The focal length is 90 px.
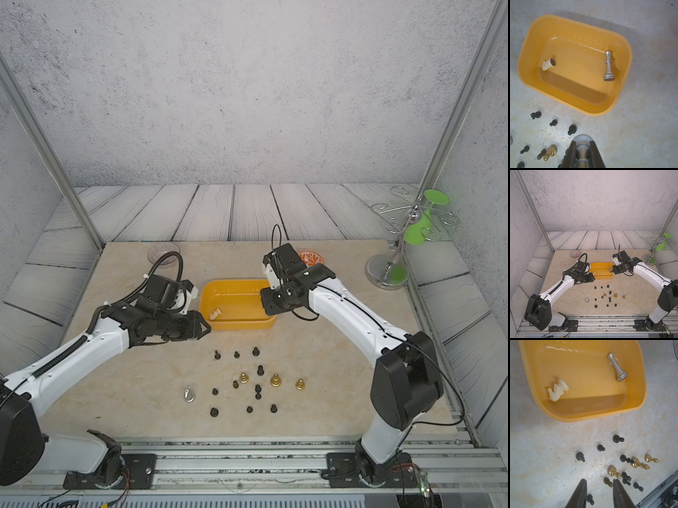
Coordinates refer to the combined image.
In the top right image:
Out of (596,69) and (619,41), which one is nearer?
(619,41)

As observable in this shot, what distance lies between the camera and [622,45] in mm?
216

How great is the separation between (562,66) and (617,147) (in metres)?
0.252

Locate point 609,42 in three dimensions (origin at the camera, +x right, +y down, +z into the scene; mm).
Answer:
(34, -91, 233)

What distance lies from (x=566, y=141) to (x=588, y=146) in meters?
0.207

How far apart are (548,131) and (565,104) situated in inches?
5.22

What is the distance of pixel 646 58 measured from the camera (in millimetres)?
256

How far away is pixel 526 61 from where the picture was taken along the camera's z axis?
22.2cm

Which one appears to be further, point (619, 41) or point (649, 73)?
point (649, 73)

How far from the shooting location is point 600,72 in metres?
0.258

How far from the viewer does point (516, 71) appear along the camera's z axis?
279 millimetres

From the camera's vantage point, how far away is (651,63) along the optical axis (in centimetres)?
25.4

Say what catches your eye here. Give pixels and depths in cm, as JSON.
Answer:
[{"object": "yellow box", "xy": [523, 58], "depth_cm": 21.6}]

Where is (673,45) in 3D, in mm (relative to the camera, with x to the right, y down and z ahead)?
(189, -86, 254)

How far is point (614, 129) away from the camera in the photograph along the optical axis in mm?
248

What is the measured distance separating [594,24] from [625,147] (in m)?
0.316

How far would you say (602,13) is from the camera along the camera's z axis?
10.75 inches
